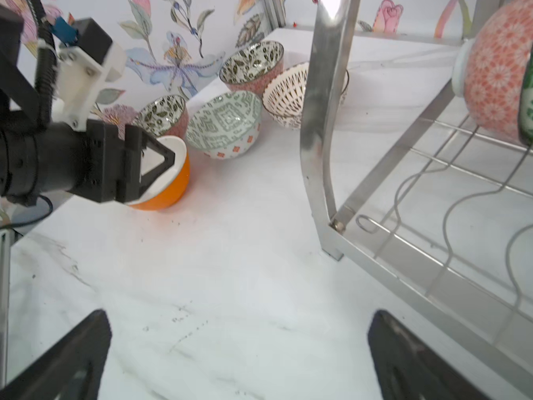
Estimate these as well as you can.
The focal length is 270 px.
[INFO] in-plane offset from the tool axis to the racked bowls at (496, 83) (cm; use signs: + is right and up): +19.3, +5.5
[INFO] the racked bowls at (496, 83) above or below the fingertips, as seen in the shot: above
